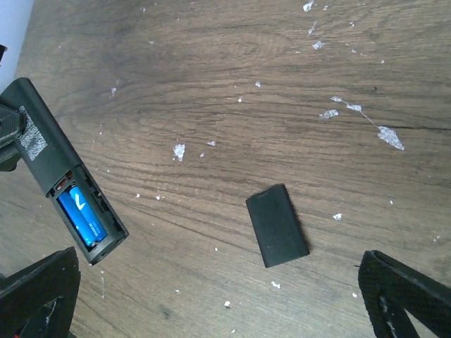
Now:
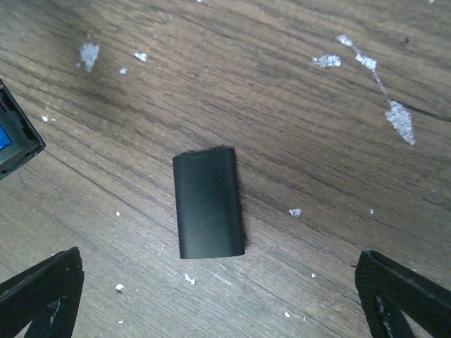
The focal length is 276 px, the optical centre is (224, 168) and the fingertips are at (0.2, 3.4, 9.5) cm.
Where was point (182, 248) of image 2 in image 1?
[265, 261]
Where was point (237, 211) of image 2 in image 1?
[296, 225]
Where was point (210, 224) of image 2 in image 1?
[280, 238]
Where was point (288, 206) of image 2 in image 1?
[331, 213]
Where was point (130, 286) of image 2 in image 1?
[235, 301]
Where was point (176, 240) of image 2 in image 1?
[260, 258]
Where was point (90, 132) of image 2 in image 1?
[188, 199]
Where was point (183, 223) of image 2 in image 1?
[261, 243]
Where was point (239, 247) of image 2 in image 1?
[304, 249]
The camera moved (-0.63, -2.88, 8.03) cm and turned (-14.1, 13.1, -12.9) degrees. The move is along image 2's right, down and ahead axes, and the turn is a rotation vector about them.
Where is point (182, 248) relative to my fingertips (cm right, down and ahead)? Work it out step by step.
In image 1: (265, 261)
Lens distortion: small
Without the rotation = (265, 261) rotated by (14.1, -13.1, 12.9) degrees = (188, 189)
Parallax in y = 189 - 248 = -59 px
Pixels from centre = 189 - 168 = 21 px
Depth = (focal length * move down - pixels from centre * move ahead) / parallax = (276 * (-2.88) - 21 * 8.03) / (-59) = (-794.88 - 168.63) / (-59) = -963.51 / (-59) = 16.3 cm
Right of the camera = (x - centre x) * depth / focal length = (182 - 224) * 16.3 / 276 = -2.5 cm
Down from the camera = (y - centre y) * depth / focal length = (248 - 168) * 16.3 / 276 = 4.7 cm
From the fingertips = (right, down, depth) - fingertips = (-2.5, 4.7, 16.3) - (0.2, 3.4, 9.5) = (-2.7, 1.3, 6.8) cm
Between the fingers? no
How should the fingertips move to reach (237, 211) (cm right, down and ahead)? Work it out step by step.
In image 1: (296, 225)
Lens distortion: small
Without the rotation = (296, 225) rotated by (14.1, -13.1, 12.9) degrees = (224, 163)
Parallax in y = 163 - 211 = -48 px
Pixels from centre = 163 - 168 = -5 px
Depth = (focal length * move down - pixels from centre * move ahead) / parallax = (276 * (-2.88) - (-5) * 8.03) / (-48) = (-794.88 - (-40.15)) / (-48) = -754.73 / (-48) = 15.7 cm
Right of the camera = (x - centre x) * depth / focal length = (237 - 224) * 15.7 / 276 = 0.7 cm
Down from the camera = (y - centre y) * depth / focal length = (211 - 168) * 15.7 / 276 = 2.4 cm
From the fingertips = (right, down, depth) - fingertips = (0.7, 2.4, 15.7) - (0.2, 3.4, 9.5) = (0.5, -1.0, 6.2) cm
Between the fingers? no
